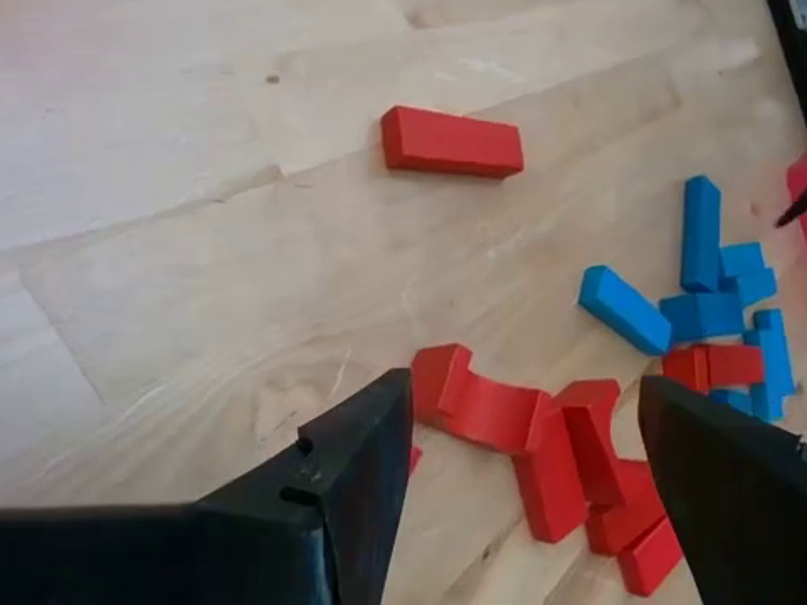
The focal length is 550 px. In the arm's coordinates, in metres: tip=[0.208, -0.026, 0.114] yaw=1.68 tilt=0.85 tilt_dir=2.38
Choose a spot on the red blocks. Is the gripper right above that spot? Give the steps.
Red blocks: at (527, 444)
Where the gripper would land: (281, 399)
Gap right in the picture ≈ 0.102 m
Gap up in the picture ≈ -0.021 m
Picture right, in the arm's axes = (cos(yaw), sin(yaw)) = (cos(1.68), sin(1.68)) = (-0.109, 0.994)
Picture up, in the arm's axes = (-sin(yaw), cos(yaw)) = (-0.994, -0.109)
Move = gap right × picture right + gap up × picture up = 0.102 × (-0.109, 0.994) + (-0.021) × (-0.994, -0.109) = (0.010, 0.104) m
Goal = tip + move = (0.208, -0.026) + (0.010, 0.104) = (0.218, 0.078) m
Distance to move = √(0.010² + 0.104²) = 0.104 m
Lined up (within 0.02 m)? 0.104 ≥ 0.02, so no
